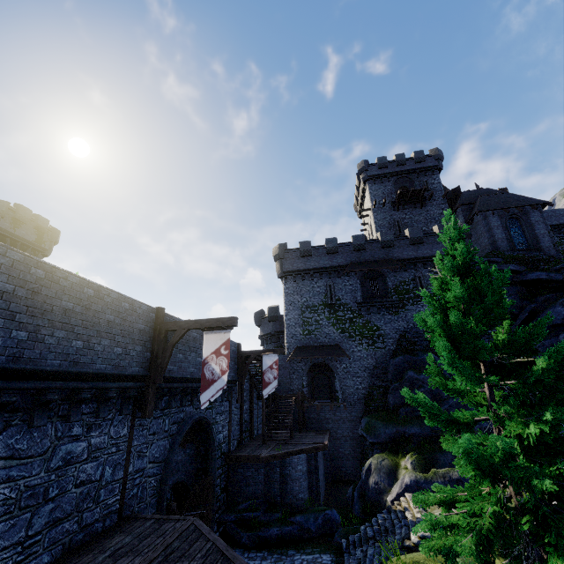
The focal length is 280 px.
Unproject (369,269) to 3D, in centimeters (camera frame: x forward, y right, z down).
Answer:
(2986, 928, -135)

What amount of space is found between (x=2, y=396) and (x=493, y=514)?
9897 mm

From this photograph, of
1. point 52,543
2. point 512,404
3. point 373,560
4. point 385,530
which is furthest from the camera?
point 385,530

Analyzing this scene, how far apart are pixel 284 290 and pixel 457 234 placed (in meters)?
25.7

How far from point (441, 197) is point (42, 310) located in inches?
1716

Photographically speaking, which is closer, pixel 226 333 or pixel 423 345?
pixel 226 333

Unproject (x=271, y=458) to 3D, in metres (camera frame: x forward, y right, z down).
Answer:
(17.30, -0.62, 10.84)

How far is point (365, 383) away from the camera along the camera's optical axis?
27281 mm

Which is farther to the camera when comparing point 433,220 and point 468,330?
point 433,220

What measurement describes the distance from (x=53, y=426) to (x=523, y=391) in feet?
35.5

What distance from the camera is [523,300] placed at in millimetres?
26094

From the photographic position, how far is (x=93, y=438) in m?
8.45

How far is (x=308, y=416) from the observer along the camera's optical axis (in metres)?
27.1

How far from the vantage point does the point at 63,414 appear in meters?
7.58

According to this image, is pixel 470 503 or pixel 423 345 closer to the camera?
pixel 470 503

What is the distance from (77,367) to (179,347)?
17.2ft

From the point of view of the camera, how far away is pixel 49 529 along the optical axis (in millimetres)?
6973

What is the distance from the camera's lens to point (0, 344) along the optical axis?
589cm

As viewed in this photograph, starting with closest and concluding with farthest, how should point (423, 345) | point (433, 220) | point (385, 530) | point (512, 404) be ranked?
point (512, 404) < point (385, 530) < point (423, 345) < point (433, 220)

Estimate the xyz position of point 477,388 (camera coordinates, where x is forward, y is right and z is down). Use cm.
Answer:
(572, 396, 215)

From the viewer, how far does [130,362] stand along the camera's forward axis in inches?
377

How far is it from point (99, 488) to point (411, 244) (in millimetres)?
31260

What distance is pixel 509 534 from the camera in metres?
5.77
